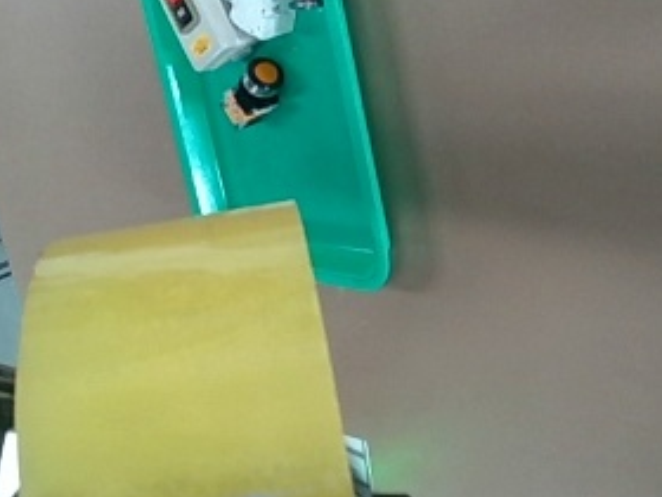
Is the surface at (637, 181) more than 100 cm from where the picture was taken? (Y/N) N.
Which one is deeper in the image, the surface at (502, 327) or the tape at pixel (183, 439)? The surface at (502, 327).
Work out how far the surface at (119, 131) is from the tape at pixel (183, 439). 94.6 cm.
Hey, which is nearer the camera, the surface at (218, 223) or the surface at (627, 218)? The surface at (218, 223).
